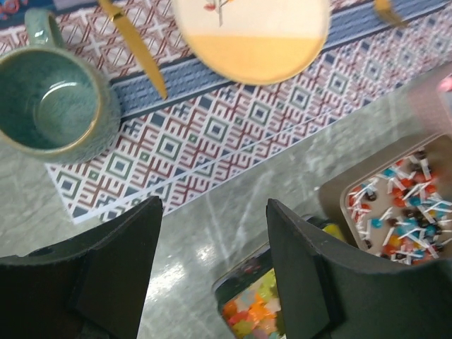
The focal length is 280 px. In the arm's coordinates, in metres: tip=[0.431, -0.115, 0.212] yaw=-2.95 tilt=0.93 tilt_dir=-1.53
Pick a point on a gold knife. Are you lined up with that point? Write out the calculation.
Gold knife: pixel (132, 38)
Spot straight below the gripper: (189, 189)
Offset right in the image ~ -0.071 m
Offset up in the image ~ 0.177 m
Image right, in the arm's axes = (cos(yaw), sin(yaw)) = (cos(-2.95), sin(-2.95)) = (-0.982, -0.190)
Image up, in the arm's axes = (-sin(yaw), cos(yaw)) = (0.190, -0.982)
Move = offset right * image right + offset up * image up = -0.071 * (-0.982, -0.190) + 0.177 * (0.190, -0.982) = (0.103, -0.160) m
Target = tip + move = (0.431, -0.115) + (0.103, -0.160) = (0.534, -0.275) m
Distance to move = sqrt(0.103**2 + (-0.160)**2) = 0.190 m
Lined up (within 0.02 m)? 0.190 >= 0.02, so no
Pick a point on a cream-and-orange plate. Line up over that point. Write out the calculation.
Cream-and-orange plate: pixel (255, 42)
Spot straight below the gripper: (189, 189)
Offset right in the image ~ 0.078 m
Offset up in the image ~ 0.188 m
Image right, in the arm's axes = (cos(yaw), sin(yaw)) = (cos(-2.95), sin(-2.95)) = (-0.982, -0.190)
Image up, in the arm's axes = (-sin(yaw), cos(yaw)) = (0.190, -0.982)
Move = offset right * image right + offset up * image up = 0.078 * (-0.982, -0.190) + 0.188 * (0.190, -0.982) = (-0.041, -0.199) m
Target = tip + move = (0.431, -0.115) + (-0.041, -0.199) = (0.390, -0.314) m
Distance to move = sqrt((-0.041)**2 + (-0.199)**2) = 0.203 m
Lined up already (within 0.02 m)? 0.203 >= 0.02, so no
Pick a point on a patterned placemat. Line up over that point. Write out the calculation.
Patterned placemat: pixel (219, 127)
Spot straight below the gripper: (189, 189)
Offset right in the image ~ 0.036 m
Offset up in the image ~ 0.079 m
Image right, in the arm's axes = (cos(yaw), sin(yaw)) = (cos(-2.95), sin(-2.95)) = (-0.982, -0.190)
Image up, in the arm's axes = (-sin(yaw), cos(yaw)) = (0.190, -0.982)
Move = offset right * image right + offset up * image up = 0.036 * (-0.982, -0.190) + 0.079 * (0.190, -0.982) = (-0.020, -0.084) m
Target = tip + move = (0.431, -0.115) + (-0.020, -0.084) = (0.411, -0.199) m
Distance to move = sqrt((-0.020)**2 + (-0.084)**2) = 0.086 m
Lined up already (within 0.02 m)? 0.086 >= 0.02, so no
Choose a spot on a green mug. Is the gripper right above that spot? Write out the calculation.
Green mug: pixel (60, 116)
Spot straight below the gripper: (189, 189)
Offset right in the image ~ -0.143 m
Offset up in the image ~ 0.080 m
Image right, in the arm's axes = (cos(yaw), sin(yaw)) = (cos(-2.95), sin(-2.95)) = (-0.982, -0.190)
Image up, in the arm's axes = (-sin(yaw), cos(yaw)) = (0.190, -0.982)
Move = offset right * image right + offset up * image up = -0.143 * (-0.982, -0.190) + 0.080 * (0.190, -0.982) = (0.156, -0.051) m
Target = tip + move = (0.431, -0.115) + (0.156, -0.051) = (0.587, -0.166) m
Distance to move = sqrt(0.156**2 + (-0.051)**2) = 0.164 m
Lined up (within 0.02 m)? 0.164 >= 0.02, so no
